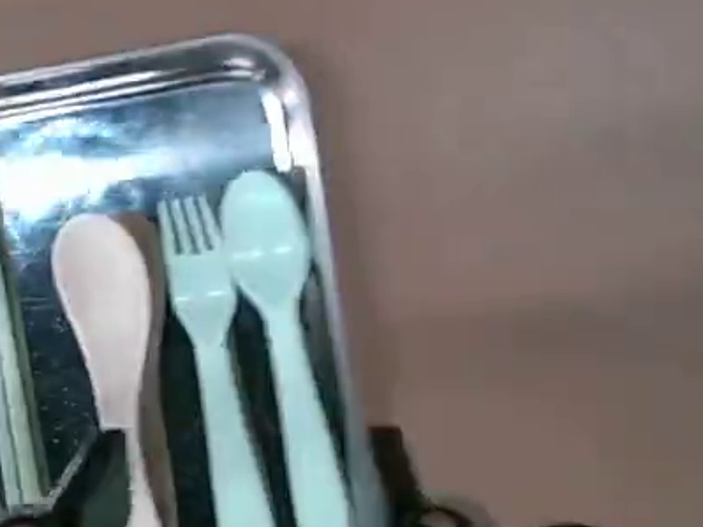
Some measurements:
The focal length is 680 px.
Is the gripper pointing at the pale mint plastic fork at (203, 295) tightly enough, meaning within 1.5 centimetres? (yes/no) no
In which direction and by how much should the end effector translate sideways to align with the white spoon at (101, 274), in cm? left by 6.4 centimetres
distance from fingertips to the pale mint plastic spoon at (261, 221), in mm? ~122 millimetres
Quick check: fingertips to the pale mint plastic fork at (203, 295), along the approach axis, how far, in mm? ~118 millimetres
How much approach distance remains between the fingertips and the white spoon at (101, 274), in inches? ~4.3 inches
